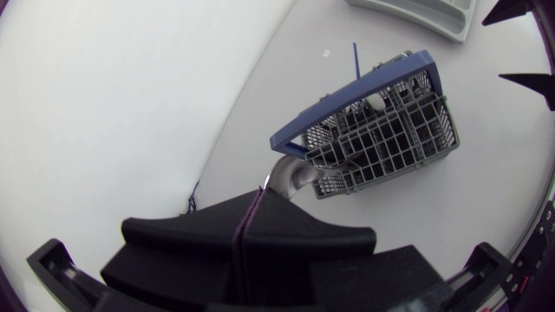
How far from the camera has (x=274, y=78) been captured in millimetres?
584

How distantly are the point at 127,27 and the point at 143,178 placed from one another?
0.590m

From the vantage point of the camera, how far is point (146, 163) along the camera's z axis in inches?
26.16

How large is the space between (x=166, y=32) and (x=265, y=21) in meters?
0.339

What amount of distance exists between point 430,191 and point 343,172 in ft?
0.596

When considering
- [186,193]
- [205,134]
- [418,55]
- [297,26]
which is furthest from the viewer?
[186,193]

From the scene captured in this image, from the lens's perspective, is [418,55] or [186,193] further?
[186,193]

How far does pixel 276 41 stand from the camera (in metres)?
0.615

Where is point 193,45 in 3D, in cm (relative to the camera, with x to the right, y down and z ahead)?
(-23.7, -30.1, 53.3)

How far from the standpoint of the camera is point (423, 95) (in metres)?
0.172

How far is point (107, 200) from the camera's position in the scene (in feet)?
2.085

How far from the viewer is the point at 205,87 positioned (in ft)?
2.095

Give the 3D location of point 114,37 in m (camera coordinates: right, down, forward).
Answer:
(-0.449, -0.302, 0.378)

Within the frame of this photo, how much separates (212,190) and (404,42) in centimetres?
79.0

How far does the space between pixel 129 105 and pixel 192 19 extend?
0.339 metres

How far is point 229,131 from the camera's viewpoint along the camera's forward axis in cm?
71.8

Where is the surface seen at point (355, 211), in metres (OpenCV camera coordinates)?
(0.166, 0.135, 0.339)

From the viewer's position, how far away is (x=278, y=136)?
23.1 cm

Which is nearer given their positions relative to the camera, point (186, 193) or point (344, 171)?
point (344, 171)

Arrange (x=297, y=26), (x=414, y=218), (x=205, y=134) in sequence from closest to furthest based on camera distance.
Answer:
1. (x=414, y=218)
2. (x=297, y=26)
3. (x=205, y=134)

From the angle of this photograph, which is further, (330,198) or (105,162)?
(105,162)

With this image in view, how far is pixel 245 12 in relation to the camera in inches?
21.48

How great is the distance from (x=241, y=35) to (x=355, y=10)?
0.373 m
